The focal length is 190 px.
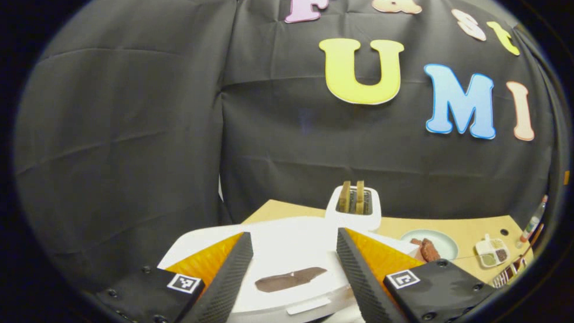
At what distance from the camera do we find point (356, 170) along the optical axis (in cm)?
71.9

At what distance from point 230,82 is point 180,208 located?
754 mm

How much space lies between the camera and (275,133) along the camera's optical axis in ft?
2.702

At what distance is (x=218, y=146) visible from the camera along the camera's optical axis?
91.4cm

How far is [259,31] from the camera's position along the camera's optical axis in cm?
75.2

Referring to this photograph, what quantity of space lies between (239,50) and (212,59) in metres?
0.158

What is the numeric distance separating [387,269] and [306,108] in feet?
2.442

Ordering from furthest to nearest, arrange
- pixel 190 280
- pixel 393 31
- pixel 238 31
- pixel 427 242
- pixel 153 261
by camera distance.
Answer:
1. pixel 238 31
2. pixel 153 261
3. pixel 393 31
4. pixel 427 242
5. pixel 190 280

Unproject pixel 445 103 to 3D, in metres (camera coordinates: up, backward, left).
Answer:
(0.249, -0.499, -0.623)

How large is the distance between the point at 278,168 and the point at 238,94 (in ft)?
1.534

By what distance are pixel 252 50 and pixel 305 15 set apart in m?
0.349

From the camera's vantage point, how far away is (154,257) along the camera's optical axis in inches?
24.06

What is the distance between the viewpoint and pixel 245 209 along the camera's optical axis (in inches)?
38.91

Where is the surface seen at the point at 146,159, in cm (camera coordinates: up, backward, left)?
(0.1, -60.0, 56.4)

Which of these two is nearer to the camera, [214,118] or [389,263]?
[389,263]

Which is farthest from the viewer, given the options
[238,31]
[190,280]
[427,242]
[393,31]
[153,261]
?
[238,31]

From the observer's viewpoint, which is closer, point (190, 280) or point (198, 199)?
point (190, 280)

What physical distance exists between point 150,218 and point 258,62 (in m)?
0.965

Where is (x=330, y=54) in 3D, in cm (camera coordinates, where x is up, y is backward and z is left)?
(51.4, -66.0, -18.4)

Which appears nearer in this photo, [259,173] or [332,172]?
[332,172]

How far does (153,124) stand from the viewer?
0.604m

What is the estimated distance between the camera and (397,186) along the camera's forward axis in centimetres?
66.3

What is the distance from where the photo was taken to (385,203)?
696 mm
